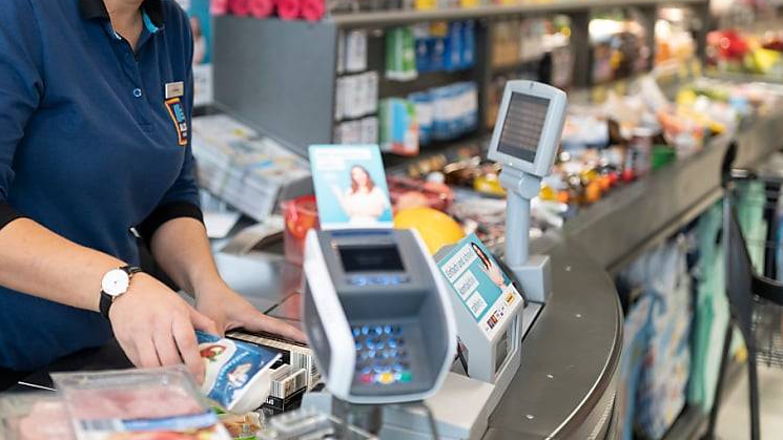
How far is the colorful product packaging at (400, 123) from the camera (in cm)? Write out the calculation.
Edge pixels: (400, 97), (400, 154)
Actual size ≈ 19.2 cm
Size in pixels = 154 − 97 = 57 px
Focal length ≈ 1000 px
Distance from the camera = focal length × actual size ÷ size in pixels = 1000 × 19.2 ÷ 57 = 336.8 cm
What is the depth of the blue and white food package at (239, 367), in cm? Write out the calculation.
Edge pixels: (201, 356), (281, 356)
Actual size ≈ 11.6 cm
Size in pixels = 281 − 201 = 80 px
Distance from the camera = focal length × actual size ÷ size in pixels = 1000 × 11.6 ÷ 80 = 145.0 cm
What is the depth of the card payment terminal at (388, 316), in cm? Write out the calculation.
Edge pixels: (378, 227), (378, 405)
Actual size ≈ 21.0 cm
Size in pixels = 405 − 227 = 178 px
Distance from the camera = focal length × actual size ÷ size in pixels = 1000 × 21.0 ÷ 178 = 118.0 cm
